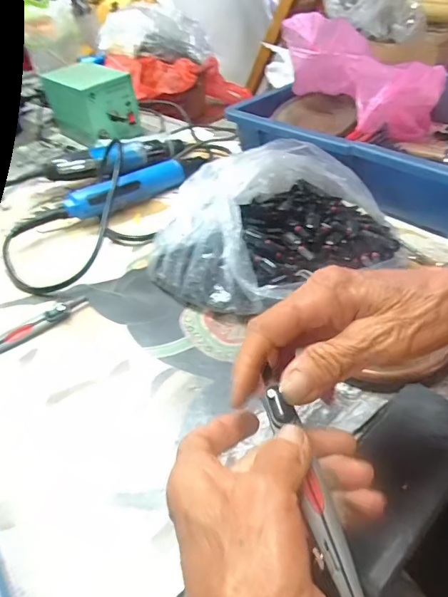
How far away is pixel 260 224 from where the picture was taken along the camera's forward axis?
0.444m

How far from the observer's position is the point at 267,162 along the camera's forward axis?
1.382ft

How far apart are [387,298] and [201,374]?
193mm

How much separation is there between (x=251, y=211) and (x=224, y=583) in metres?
0.359

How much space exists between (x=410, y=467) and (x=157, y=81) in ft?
3.014

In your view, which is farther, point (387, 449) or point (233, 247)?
point (233, 247)

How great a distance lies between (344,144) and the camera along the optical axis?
19.00 inches

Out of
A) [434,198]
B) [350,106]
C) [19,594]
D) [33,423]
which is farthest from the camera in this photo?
[350,106]

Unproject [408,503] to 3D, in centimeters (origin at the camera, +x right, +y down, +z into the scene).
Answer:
(10.8, 12.1, 25.9)

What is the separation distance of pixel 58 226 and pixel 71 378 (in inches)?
9.92

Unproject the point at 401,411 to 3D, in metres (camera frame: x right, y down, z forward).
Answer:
(0.124, 0.079, 0.305)

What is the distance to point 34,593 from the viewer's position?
0.827ft

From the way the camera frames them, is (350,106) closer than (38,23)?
Yes

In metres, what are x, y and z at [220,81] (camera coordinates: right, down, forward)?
(-0.010, -0.536, 1.085)

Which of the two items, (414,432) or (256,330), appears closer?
(256,330)

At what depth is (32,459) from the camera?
31.7 centimetres

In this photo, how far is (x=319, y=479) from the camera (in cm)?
19.9

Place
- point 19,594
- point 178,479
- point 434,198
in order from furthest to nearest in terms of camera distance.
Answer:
point 434,198 > point 19,594 > point 178,479

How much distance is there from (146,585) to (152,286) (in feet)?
0.879

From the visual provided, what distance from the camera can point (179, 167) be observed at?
590 millimetres

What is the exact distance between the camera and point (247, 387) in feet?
0.721

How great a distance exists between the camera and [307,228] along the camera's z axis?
435mm

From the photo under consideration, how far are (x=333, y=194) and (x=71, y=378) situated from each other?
31.9 cm
